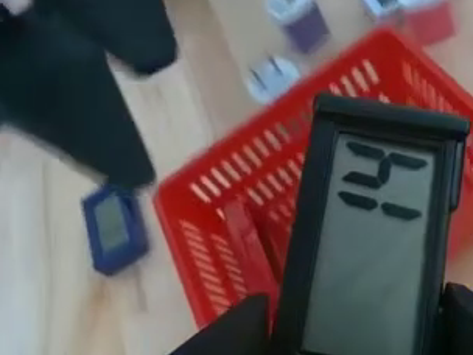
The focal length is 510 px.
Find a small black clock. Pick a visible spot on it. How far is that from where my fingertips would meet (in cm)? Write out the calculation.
Where the fingertips would meet: pixel (358, 307), depth: about 11.0 cm
Small black clock: pixel (369, 253), depth: about 10.4 cm
Ahead = object depth - fingertip depth = 10.4 - 11.0 = -0.6 cm
Right of the fingertips: about 0.2 cm
Down from the fingertips: about -1.2 cm
Straight-line distance = sqrt(ahead^2 + right^2 + down^2) = sqrt((-0.6)^2 + 0.2^2 + (-1.2)^2) = 1.4 cm
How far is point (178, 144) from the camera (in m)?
0.36
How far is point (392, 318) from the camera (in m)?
0.10
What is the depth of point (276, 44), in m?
0.37
